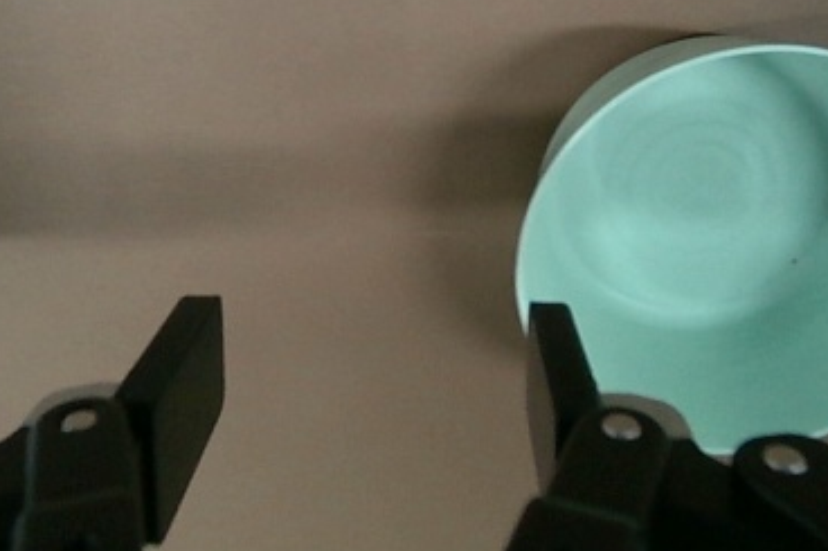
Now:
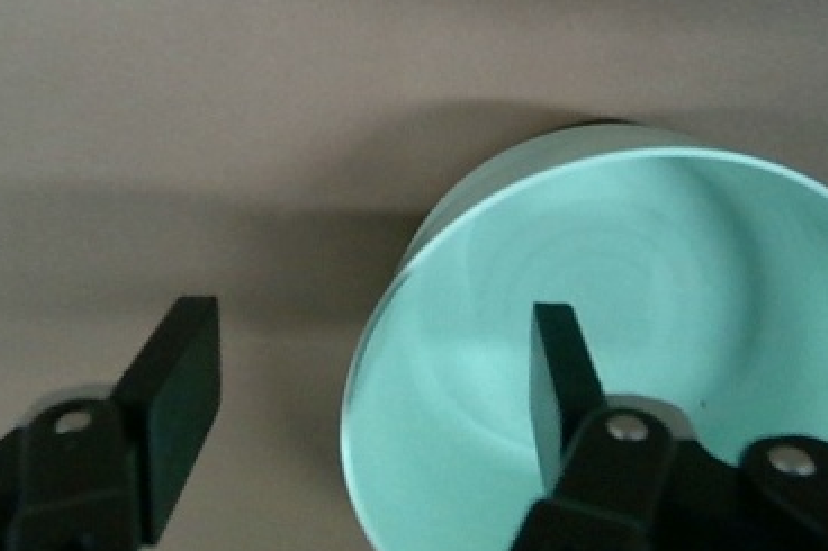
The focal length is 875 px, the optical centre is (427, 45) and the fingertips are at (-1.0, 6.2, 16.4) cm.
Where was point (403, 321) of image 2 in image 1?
[546, 213]
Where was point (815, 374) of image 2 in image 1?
out of view
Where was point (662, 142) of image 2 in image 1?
[744, 42]
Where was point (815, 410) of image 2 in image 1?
out of view
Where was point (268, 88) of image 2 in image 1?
[426, 30]
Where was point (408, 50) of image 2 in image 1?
out of view
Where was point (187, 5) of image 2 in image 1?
out of view
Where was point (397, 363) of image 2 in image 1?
[545, 248]
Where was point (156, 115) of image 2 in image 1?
[338, 61]
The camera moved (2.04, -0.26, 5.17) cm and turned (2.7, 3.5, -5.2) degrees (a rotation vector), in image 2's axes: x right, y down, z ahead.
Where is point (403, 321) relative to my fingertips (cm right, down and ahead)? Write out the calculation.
Match in image 1: (546, 213)
Lens distortion: small
With the camera's turn undone = (546, 213) rotated by (-2.7, -3.5, 5.2) degrees = (475, 263)
Parallax in x = 475 - 403 = 72 px
Pixels from centre = 475 - 427 = 48 px
Depth = (focal length * move right - pixels from centre * move ahead) / parallax = (875 * 2.04 - 48 * 5.17) / 72 = (1785 - 248.16) / 72 = 1536.84 / 72 = 21.3 cm
Right of the camera = (x - centre x) * depth / focal length = (403 - 427) * 21.3 / 875 = -0.6 cm
Down from the camera = (y - centre y) * depth / focal length = (321 - 45) * 21.3 / 875 = 6.7 cm
Offset = (right, down, depth) - fingertips = (-0.6, 6.7, 21.3) - (-1.0, 6.2, 16.4) = (0.4, 0.5, 4.9) cm
Between the fingers? no
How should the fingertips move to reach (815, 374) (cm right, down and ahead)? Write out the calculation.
Match in image 1: out of view, so can't triangulate
Estimated depth ~ 20.2 cm
Right of the camera = (x - centre x) * depth / focal length = (815 - 427) * 20.2 / 875 = 9.0 cm
Down from the camera = (y - centre y) * depth / focal length = (374 - 45) * 20.2 / 875 = 7.6 cm
Offset = (right, down, depth) - fingertips = (9.0, 7.6, 20.2) - (-1.0, 6.2, 16.4) = (10.0, 1.4, 3.8) cm
Between the fingers? no
